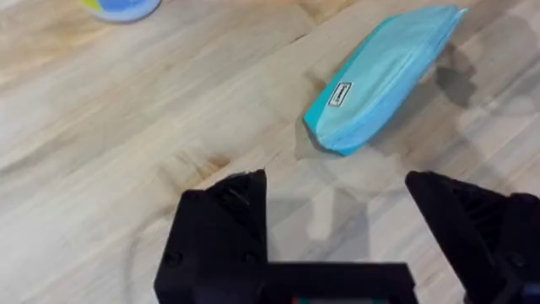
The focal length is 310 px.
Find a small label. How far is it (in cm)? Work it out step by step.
Location: (339, 95)
Opposite edges: (332, 107), (346, 81)
Apparent size = √((346 − 332)² + (107 − 81)²) = 30 px
Actual size ≈ 3.2 cm
Distance from the camera = focal length × actual size / apparent size = 310 × 3.2 / 30 = 33.1 cm
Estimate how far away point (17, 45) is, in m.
0.371
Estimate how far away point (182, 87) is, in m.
0.383
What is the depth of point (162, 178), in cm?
35.4
